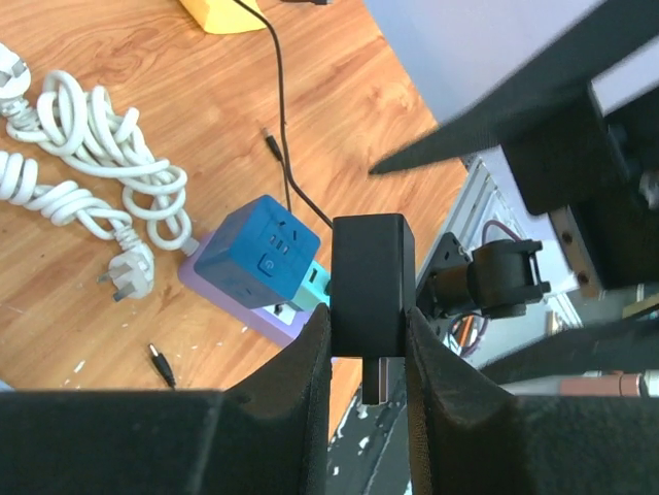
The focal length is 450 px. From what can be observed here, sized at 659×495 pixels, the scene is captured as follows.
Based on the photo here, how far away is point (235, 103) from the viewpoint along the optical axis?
17.60 inches

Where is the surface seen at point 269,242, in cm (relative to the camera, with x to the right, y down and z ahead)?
(-4.2, -0.3, 32.1)

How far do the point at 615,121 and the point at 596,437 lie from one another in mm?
175

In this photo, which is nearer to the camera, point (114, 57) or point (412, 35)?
point (114, 57)

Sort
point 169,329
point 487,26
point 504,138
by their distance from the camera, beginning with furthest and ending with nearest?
point 487,26 → point 169,329 → point 504,138

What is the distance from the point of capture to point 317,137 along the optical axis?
1.686ft

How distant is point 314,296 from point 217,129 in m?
0.19

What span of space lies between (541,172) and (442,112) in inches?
24.07

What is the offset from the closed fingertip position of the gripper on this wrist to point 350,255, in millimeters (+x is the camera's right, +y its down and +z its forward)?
(-7, -17, 3)

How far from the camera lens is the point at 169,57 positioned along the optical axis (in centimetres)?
41.1

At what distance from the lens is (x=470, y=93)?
712 mm

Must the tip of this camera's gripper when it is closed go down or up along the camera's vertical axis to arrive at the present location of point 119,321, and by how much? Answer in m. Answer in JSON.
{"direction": "down", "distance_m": 0.033}

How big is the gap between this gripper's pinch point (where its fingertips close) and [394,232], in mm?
26

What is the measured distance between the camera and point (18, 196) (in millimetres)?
292

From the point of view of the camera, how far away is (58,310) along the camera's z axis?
0.31 m

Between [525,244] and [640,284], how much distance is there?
0.32 m

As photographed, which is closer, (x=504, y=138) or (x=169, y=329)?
(x=504, y=138)

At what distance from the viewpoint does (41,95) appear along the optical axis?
301 millimetres

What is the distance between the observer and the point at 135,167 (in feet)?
1.06

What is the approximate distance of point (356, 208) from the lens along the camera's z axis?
527 millimetres

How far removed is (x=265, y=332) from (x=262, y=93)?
0.812 feet

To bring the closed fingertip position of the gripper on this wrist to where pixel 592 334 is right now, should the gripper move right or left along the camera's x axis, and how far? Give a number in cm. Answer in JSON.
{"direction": "right", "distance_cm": 8.1}

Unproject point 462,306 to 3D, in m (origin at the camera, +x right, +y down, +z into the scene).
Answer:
(0.167, 0.074, 0.540)

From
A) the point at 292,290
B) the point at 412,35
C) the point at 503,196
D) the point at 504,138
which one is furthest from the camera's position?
the point at 503,196

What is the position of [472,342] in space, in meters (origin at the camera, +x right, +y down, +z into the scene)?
(0.204, 0.136, 0.616)

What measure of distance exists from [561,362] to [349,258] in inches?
3.21

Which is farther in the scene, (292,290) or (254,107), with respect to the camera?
(254,107)
